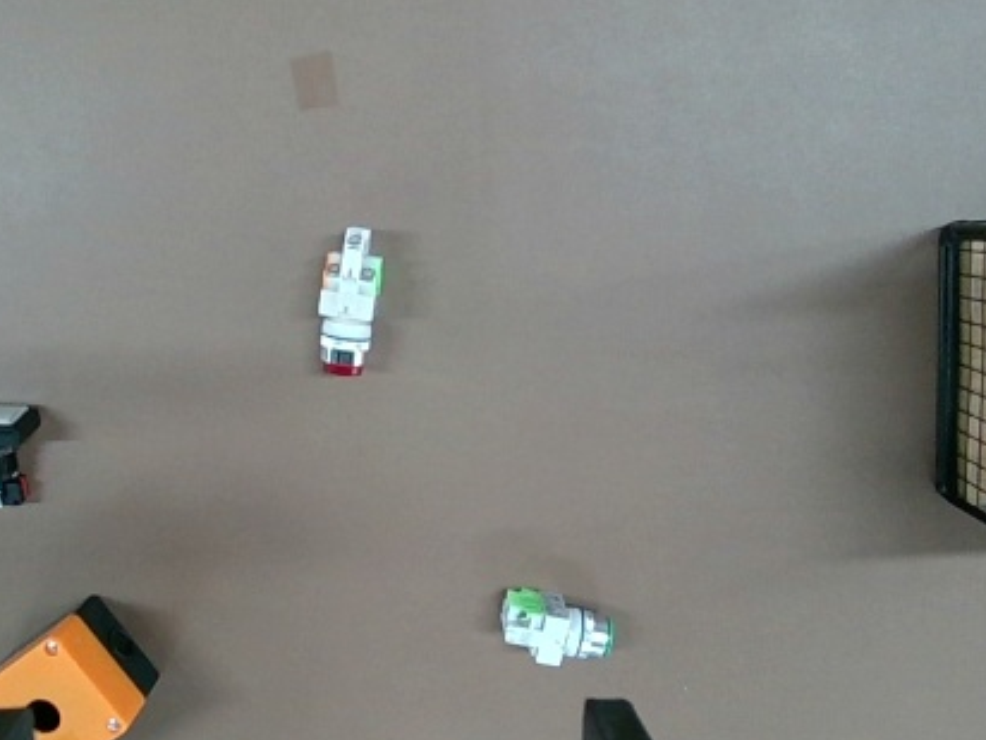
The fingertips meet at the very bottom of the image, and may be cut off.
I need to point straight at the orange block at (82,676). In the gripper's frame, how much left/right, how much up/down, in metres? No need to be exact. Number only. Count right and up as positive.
-0.16, -0.14

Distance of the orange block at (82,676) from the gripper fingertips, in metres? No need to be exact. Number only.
0.41

